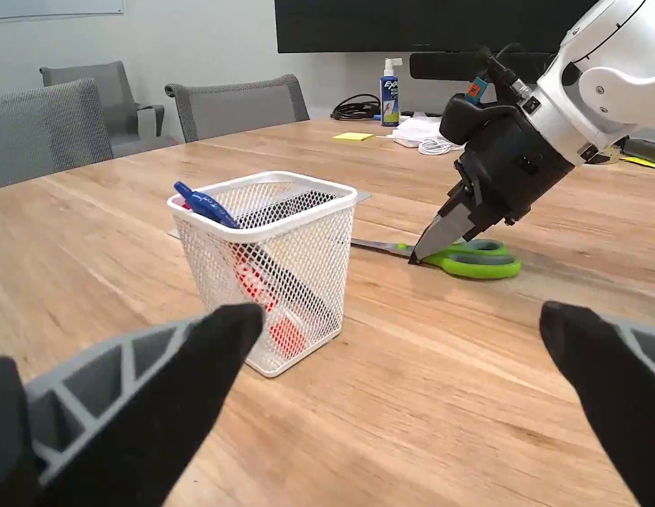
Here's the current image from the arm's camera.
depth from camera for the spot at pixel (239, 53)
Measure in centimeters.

I'd say 179.3 centimeters.

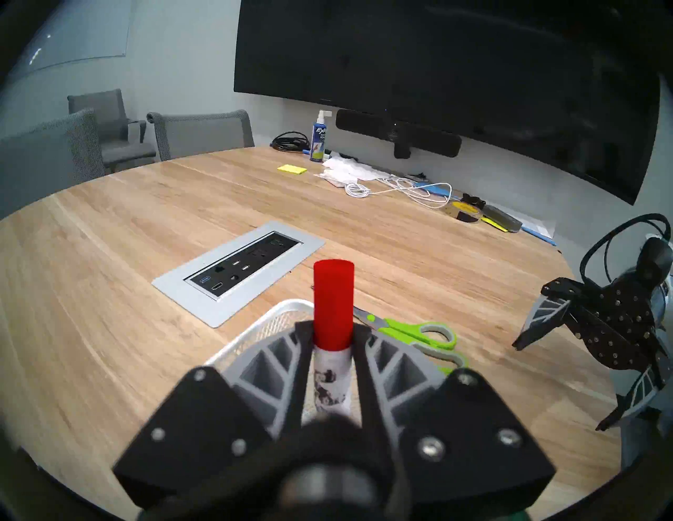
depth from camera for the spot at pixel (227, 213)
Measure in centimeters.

I'd say 49.0 centimeters.

